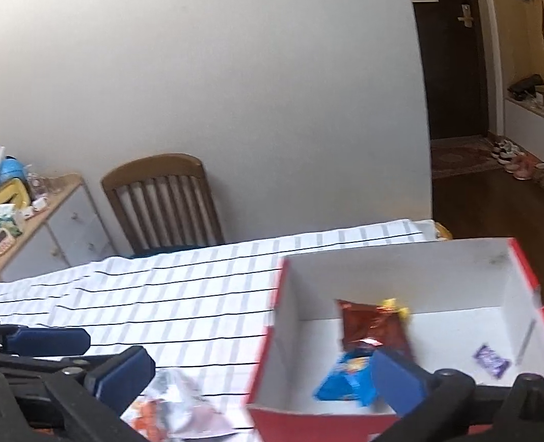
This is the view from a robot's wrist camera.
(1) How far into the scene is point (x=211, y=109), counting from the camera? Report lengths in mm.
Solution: Around 1235 millimetres.
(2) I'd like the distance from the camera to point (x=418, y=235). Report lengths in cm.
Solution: Somewhere near 60.3 centimetres.
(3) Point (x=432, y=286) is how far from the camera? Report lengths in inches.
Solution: It's roughly 16.9 inches from the lens.
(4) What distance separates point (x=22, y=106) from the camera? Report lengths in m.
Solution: It's 1.195 metres away.
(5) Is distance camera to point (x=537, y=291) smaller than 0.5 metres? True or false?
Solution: true
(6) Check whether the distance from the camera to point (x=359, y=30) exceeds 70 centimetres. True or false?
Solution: true
